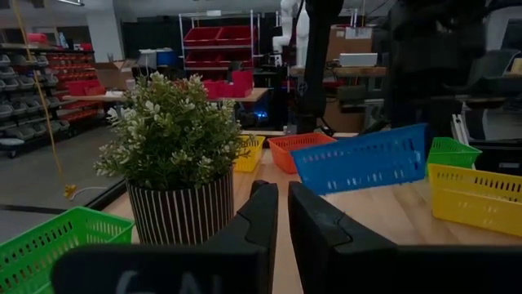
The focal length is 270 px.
Considering the potted plant and the blue basket at (x=394, y=154), the one nearest the gripper tips turns out to be the potted plant.
Compared with the fingertips, the green basket at (x=82, y=227) sits off to the side by 27 cm left.
Along where the gripper points, the separation between its tips and the green basket at (x=82, y=227) is 22 cm.
To point straight at the green basket at (x=82, y=227), the robot's hand shifts in its camera picture down.
